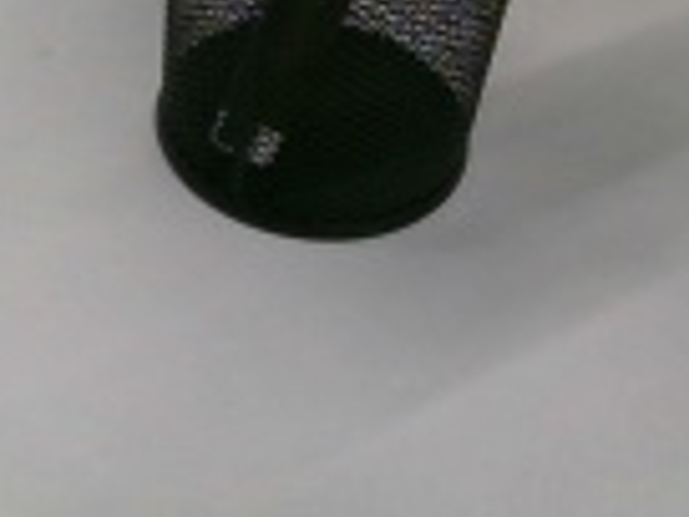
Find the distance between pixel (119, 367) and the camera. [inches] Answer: Pixel (119, 367) sits about 9.3in away.
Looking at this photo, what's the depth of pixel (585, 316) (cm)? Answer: 26.5cm or so.
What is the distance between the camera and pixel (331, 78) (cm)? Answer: 23.4cm from the camera.
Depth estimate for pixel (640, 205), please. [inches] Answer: Pixel (640, 205) sits about 11.6in away.
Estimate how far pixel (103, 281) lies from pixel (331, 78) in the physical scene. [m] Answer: Best guess: 0.070m.
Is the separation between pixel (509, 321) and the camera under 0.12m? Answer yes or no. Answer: no
